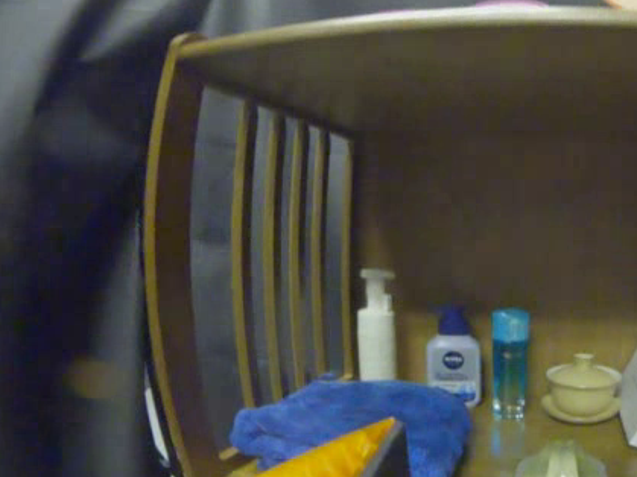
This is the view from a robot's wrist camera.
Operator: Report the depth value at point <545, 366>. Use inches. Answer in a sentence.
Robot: The image puts point <545, 366> at a depth of 21.2 inches.
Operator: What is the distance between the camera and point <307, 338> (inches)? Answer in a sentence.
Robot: The distance from the camera to point <307, 338> is 21.5 inches.
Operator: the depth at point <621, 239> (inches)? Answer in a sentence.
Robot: The depth of point <621, 239> is 19.5 inches.
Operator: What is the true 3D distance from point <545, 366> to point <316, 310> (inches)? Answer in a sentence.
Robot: A straight line from point <545, 366> to point <316, 310> would be 11.2 inches long.
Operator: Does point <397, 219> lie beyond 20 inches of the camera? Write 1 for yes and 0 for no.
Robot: 1
